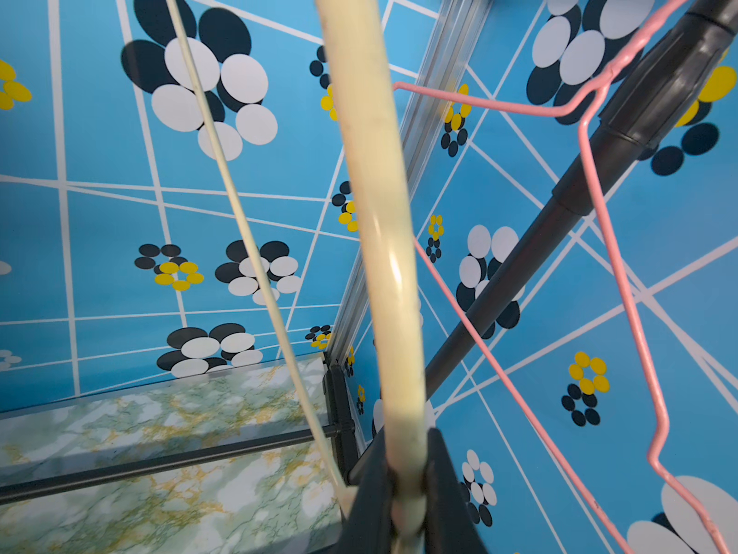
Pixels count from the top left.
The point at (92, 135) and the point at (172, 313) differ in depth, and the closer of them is the point at (92, 135).
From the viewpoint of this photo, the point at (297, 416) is 23.6 inches away.
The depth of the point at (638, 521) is 8.4 inches.
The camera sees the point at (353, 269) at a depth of 22.4 inches.
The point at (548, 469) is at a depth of 10.9 inches.
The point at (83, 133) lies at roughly 12.2 inches from the camera.
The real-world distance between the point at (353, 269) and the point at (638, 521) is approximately 18.0 inches.
